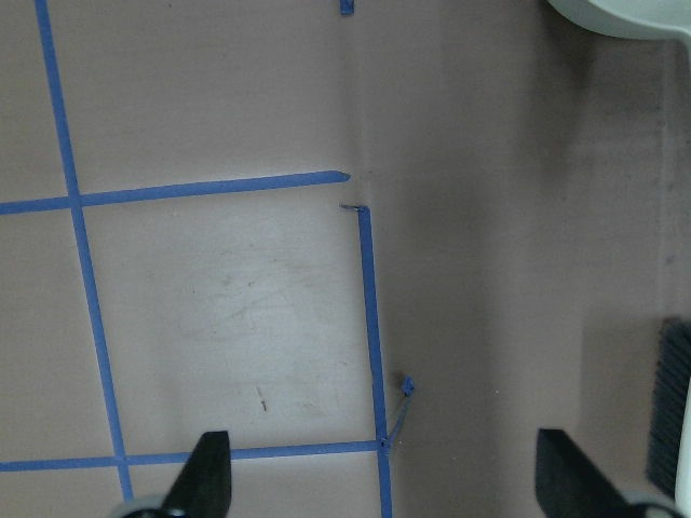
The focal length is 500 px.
> Estimate depth: the spot at (163, 364). In inches, please. Just the number.
17.4
> How far into the scene is the spot at (319, 331), counting from the camera in inches? Just the number.
17.0
> Give me the depth of the spot at (252, 57). In inches, please. Just the number.
15.5
> How far is it from the spot at (380, 307) over to the spot at (160, 461) in inches? Just the number.
9.8
> In this picture, how far from the camera is the spot at (380, 307) in inches? Just the number.
16.7
> So how far away from us is the spot at (609, 188) in this picture in inches? Just the number.
15.8
> is the spot at (166, 397) closer than 8 inches to the camera
(yes/no)
no
